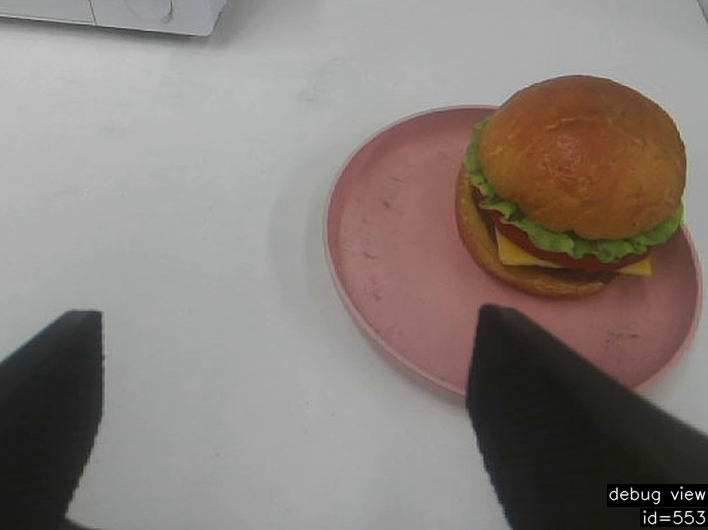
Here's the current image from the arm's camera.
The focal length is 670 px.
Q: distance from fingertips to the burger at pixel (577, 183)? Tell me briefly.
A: 264 millimeters from the fingertips.
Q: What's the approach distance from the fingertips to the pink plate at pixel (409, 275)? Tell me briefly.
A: I'd say 253 millimeters.
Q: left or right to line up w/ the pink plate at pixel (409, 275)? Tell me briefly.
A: The answer is right.
